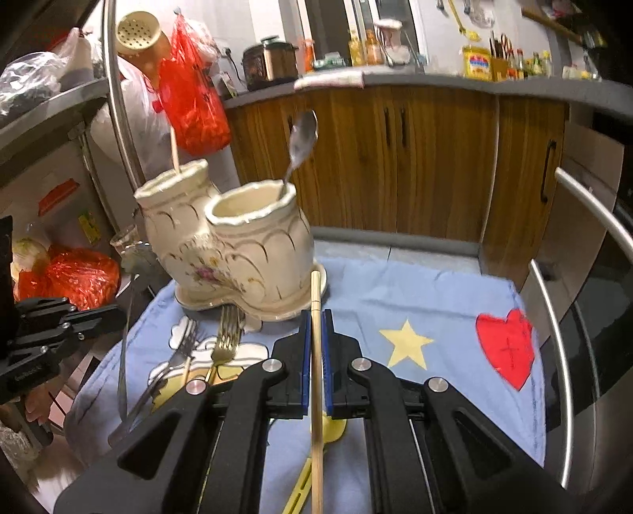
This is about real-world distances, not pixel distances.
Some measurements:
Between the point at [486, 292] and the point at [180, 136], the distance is 0.984 m.
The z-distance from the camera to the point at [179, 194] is 0.182 m.
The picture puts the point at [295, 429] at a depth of 0.149 m.
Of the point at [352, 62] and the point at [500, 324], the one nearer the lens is the point at [500, 324].
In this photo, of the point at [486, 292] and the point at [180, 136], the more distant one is the point at [180, 136].
